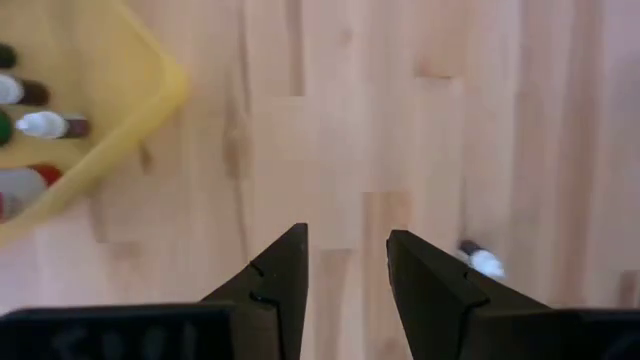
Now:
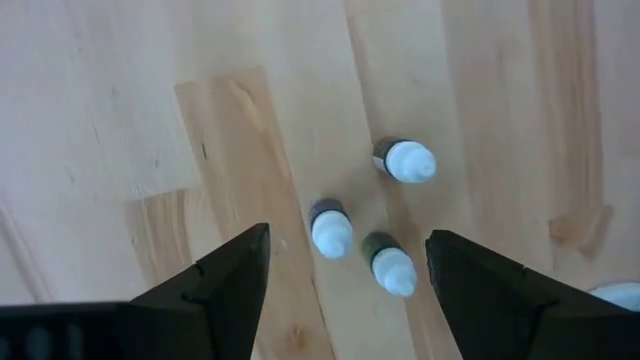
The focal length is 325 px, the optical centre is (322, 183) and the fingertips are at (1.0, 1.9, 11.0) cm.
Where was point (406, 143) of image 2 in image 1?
[485, 253]
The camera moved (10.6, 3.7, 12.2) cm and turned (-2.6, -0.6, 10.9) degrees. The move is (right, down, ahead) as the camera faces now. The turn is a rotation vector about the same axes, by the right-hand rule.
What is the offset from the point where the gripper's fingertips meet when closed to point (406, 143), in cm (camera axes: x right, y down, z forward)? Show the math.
Same point in image 1: (485, 253)
Lens distortion: small
Without the rotation = (485, 253) rotated by (2.6, 0.6, -10.9) degrees = (497, 206)
Disparity in x = 497 - 406 = 91 px
Pixels from centre = 497 - 322 = 175 px
Depth = (focal length * move right - pixels from centre * move ahead) / disparity = (325 * 10.6 - 175 * 12.2) / 91 = (3445 - 2135) / 91 = 1310 / 91 = 14.4 cm
Right of the camera = (x - centre x) * depth / focal length = (406 - 322) * 14.4 / 325 = 3.7 cm
Down from the camera = (y - centre y) * depth / focal length = (143 - 183) * 14.4 / 325 = -1.8 cm
From the fingertips = (right, down, depth) - fingertips = (3.7, -1.8, 14.4) - (1.0, 1.9, 11.0) = (2.7, -3.7, 3.4) cm
If I closed now, would that point be between the fingertips? no
